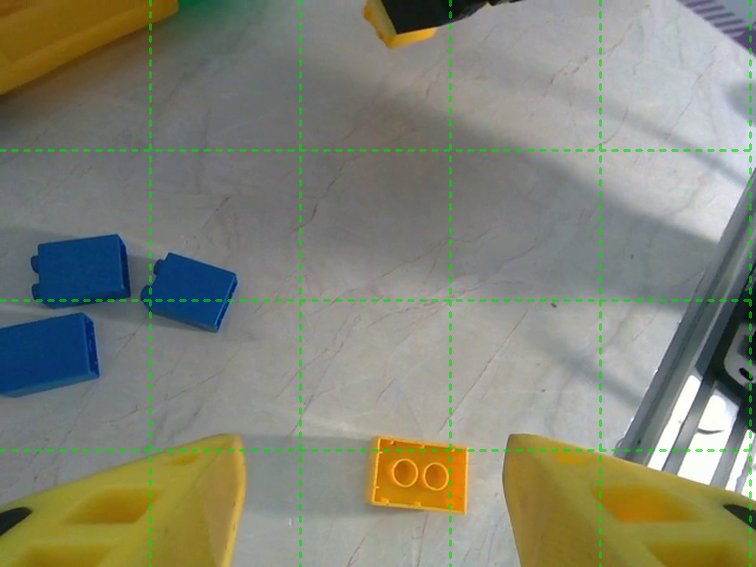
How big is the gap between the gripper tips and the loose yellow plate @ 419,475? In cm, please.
The loose yellow plate @ 419,475 is located 15.2 cm from the end effector's fingertips.
